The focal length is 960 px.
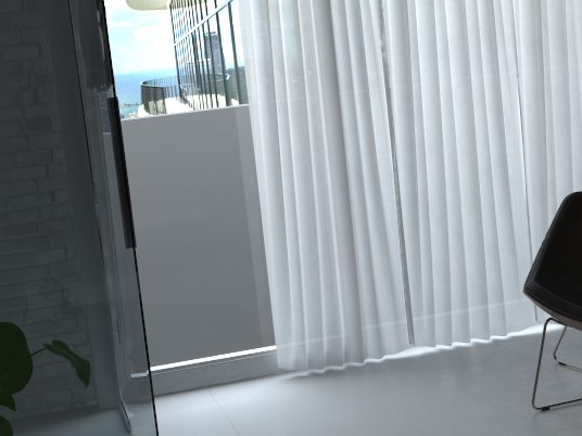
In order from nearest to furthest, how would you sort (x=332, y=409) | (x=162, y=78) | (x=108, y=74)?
(x=108, y=74) → (x=332, y=409) → (x=162, y=78)

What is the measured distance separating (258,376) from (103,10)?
202cm

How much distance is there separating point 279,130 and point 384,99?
0.47m

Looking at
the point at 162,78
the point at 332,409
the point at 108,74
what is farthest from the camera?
the point at 162,78

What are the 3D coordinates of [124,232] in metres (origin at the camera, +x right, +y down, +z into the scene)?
(-0.48, 0.04, 2.73)

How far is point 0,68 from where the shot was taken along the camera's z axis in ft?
8.46

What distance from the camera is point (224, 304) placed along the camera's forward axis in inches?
163

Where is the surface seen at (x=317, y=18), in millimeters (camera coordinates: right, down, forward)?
(110, -834, 4018)

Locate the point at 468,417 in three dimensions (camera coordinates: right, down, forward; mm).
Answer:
(630, 710, 3478)

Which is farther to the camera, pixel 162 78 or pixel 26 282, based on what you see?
pixel 162 78

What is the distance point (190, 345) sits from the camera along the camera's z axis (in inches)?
162

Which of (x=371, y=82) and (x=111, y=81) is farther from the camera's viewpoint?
(x=371, y=82)

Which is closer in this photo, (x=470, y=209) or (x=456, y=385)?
(x=456, y=385)

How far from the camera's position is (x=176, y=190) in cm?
402

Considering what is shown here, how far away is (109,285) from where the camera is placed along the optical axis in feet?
8.96

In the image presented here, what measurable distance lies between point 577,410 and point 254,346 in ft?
4.56

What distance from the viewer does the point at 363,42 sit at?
400cm

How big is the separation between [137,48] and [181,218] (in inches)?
28.9

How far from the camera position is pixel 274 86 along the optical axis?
391 centimetres

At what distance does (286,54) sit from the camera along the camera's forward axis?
4.01 metres

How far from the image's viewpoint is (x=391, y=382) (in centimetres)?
394

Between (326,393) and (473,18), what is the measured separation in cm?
172

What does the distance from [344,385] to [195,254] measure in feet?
2.72
